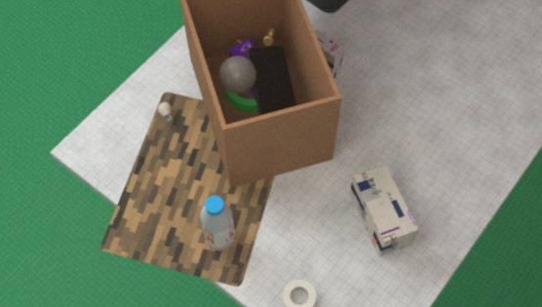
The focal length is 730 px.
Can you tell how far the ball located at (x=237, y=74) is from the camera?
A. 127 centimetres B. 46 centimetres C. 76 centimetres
A

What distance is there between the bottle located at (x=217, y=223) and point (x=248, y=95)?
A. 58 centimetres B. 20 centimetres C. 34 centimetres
C

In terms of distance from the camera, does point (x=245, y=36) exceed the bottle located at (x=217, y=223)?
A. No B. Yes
B

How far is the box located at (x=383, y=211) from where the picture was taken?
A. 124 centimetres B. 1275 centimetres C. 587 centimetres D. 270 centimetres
A

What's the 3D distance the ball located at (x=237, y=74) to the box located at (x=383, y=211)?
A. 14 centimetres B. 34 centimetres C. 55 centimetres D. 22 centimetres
B

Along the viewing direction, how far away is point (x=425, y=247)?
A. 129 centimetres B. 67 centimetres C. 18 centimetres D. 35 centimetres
A

